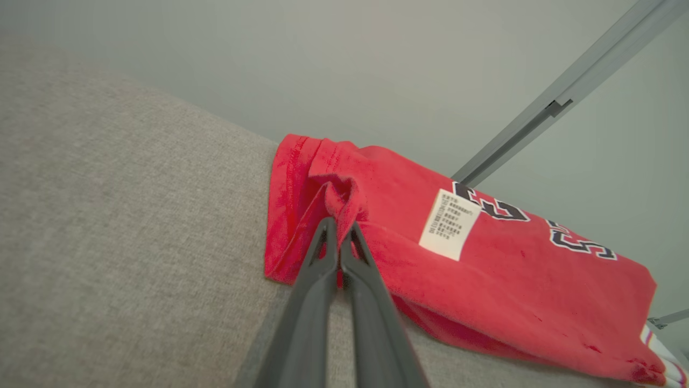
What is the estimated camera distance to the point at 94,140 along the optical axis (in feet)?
0.436

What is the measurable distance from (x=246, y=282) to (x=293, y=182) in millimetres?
73

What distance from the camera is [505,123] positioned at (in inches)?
18.37

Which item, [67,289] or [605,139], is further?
[605,139]

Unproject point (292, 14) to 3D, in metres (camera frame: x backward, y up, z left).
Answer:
(-0.362, 0.266, 0.077)

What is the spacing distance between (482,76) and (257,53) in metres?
0.352

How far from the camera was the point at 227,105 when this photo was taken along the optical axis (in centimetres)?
45.7

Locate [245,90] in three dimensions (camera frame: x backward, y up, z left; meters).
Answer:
(-0.439, 0.191, 0.170)

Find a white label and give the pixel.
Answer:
(449, 223)

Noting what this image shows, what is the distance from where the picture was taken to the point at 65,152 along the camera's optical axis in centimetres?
12.1

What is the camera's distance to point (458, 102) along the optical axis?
0.441 m

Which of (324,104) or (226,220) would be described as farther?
(324,104)

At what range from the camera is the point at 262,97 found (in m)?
0.447

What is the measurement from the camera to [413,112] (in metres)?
0.456

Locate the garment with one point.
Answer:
(484, 269)

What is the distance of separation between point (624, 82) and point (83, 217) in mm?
673

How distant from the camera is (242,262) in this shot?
0.422 ft

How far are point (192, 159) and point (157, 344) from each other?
104 mm

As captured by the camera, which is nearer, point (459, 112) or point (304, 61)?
point (304, 61)
